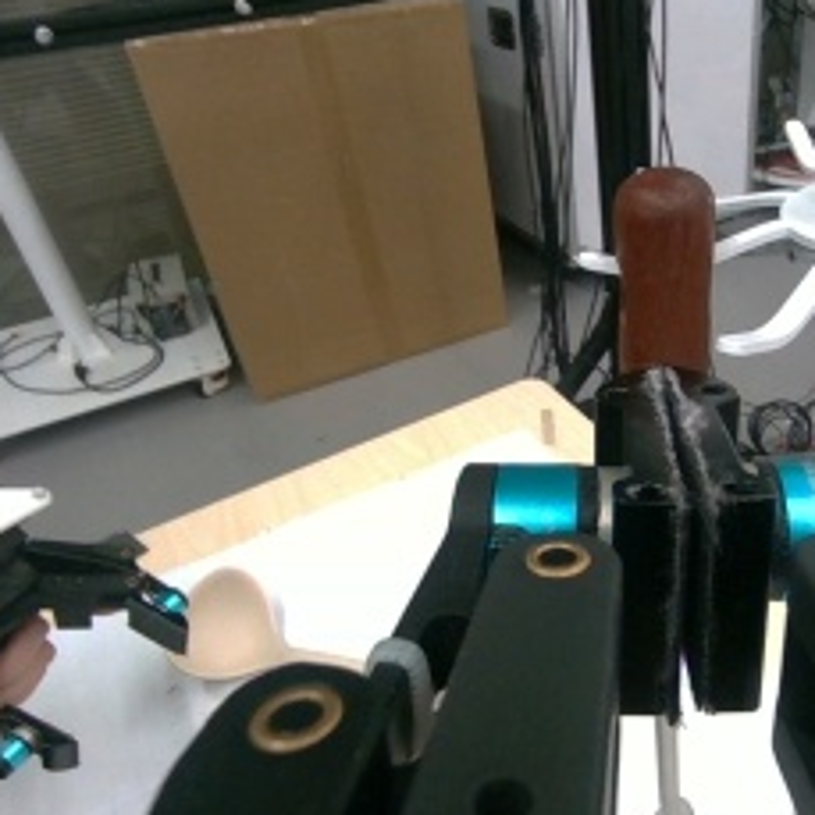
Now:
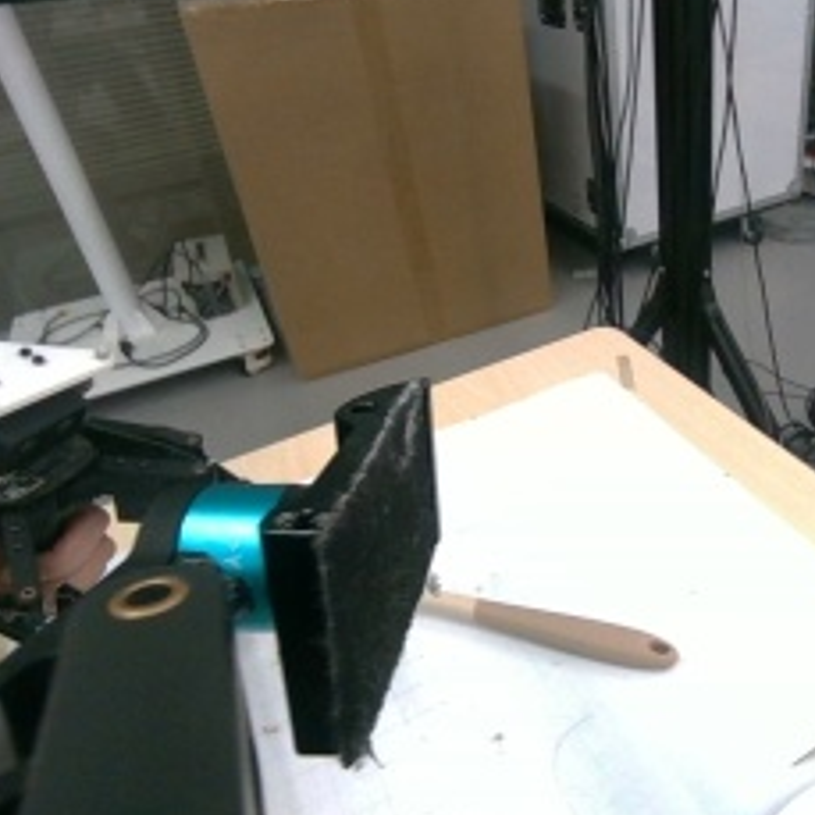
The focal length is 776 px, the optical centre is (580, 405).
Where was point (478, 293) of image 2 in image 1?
[433, 312]
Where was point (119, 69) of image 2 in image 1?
[67, 90]
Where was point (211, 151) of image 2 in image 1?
[164, 170]
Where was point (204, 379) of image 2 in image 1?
[160, 401]
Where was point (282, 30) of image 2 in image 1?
[230, 61]
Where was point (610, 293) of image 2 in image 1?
[554, 319]
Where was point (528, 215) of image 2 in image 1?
[480, 236]
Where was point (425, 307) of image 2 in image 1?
[380, 327]
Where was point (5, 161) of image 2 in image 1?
out of view
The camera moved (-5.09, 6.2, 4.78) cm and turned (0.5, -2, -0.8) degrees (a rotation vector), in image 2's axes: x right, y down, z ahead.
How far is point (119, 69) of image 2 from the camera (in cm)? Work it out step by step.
In image 1: (67, 90)
Lens distortion: small
With the camera's turn undone = (67, 90) rotated by (-0.5, 2, 0.8) degrees = (111, 98)
Parallax in y = 98 - 69 = 29 px
Pixels from centre = 98 - 405 = -307 px
Depth = (focal length · move down - pixels from centre · move ahead) / parallax = (776 · 6.2 - (-307) · 4.78) / 29 = (4811.2 - (-1467.46)) / 29 = 6278.66 / 29 = 216.5 cm
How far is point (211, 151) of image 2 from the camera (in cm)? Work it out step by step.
In image 1: (164, 170)
Lens distortion: small
With the camera's turn undone = (164, 170) rotated by (-0.5, 2, 0.8) degrees = (202, 176)
Parallax in y = 176 - 151 = 25 px
Pixels from centre = 176 - 405 = -229 px
Depth = (focal length · move down - pixels from centre · move ahead) / parallax = (776 · 6.2 - (-229) · 4.78) / 25 = (4811.2 - (-1094.62)) / 25 = 5905.82 / 25 = 236.2 cm
